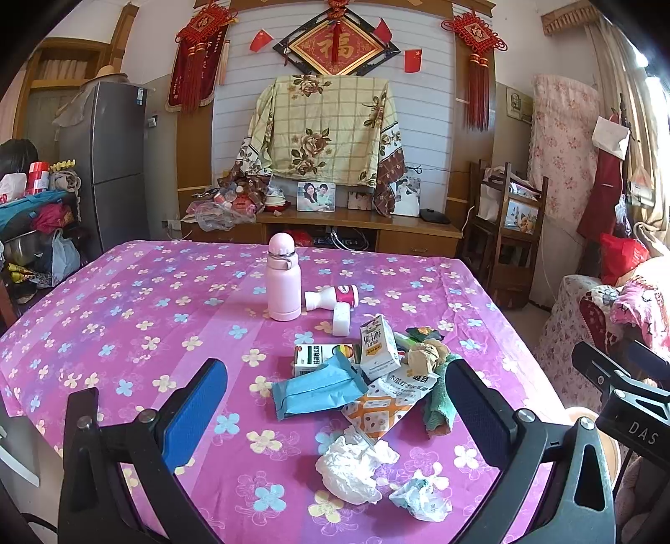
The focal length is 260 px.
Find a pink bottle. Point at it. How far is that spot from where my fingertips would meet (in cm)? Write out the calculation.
Where the fingertips would meet: at (333, 354), depth: about 13.1 cm
Pink bottle: at (282, 274), depth: about 45.7 cm
Forward = object depth - fingertip depth = 45.7 - 13.1 = 32.6 cm
Right of the fingertips: about -9.2 cm
Down from the fingertips: about -5.8 cm
Total distance = sqrt(forward^2 + right^2 + down^2) = sqrt(32.6^2 + (-9.2)^2 + (-5.8)^2) = 34.4 cm
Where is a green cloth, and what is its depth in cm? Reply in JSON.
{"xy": [438, 409], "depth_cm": 27.5}
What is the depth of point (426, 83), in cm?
129.6
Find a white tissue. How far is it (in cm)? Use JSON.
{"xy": [347, 467], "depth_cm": 22.1}
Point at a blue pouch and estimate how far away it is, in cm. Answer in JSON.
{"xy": [333, 386], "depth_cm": 31.5}
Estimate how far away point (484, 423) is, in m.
0.07
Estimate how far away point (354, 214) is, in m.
1.63
